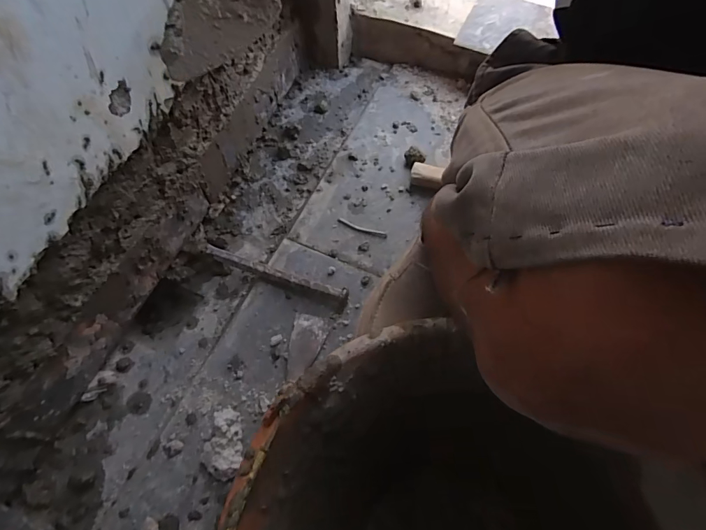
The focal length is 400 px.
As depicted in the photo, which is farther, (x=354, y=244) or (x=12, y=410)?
(x=354, y=244)

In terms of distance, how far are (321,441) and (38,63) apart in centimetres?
36.1

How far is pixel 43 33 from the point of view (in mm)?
294

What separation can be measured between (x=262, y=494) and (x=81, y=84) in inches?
14.06

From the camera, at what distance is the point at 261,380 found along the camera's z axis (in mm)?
463

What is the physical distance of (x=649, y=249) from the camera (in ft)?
0.261

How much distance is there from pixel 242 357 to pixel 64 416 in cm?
19.8

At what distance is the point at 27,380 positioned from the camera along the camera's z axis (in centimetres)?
38.1

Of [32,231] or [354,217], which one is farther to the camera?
[354,217]

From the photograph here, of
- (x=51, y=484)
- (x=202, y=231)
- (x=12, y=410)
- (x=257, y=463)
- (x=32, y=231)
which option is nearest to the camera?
(x=257, y=463)

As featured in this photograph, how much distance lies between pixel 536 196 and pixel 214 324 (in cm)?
47.1

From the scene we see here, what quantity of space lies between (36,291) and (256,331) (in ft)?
0.720

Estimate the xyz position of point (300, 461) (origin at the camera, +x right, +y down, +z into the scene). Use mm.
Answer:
(-39, 147, 296)

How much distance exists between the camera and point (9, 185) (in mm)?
306

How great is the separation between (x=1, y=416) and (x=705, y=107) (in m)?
0.518

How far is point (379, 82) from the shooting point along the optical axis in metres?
0.677

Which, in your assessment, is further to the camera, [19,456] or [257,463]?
[19,456]

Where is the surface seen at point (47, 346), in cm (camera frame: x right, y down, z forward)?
(-30.1, 8.0, 39.1)

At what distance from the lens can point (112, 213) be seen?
419 millimetres

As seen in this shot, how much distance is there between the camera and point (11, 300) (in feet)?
1.115

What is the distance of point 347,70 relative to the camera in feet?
2.258

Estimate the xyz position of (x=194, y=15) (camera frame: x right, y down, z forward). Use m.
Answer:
(-0.148, -0.233, 0.370)

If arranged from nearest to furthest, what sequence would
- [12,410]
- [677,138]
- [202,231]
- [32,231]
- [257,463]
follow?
[677,138]
[257,463]
[32,231]
[12,410]
[202,231]
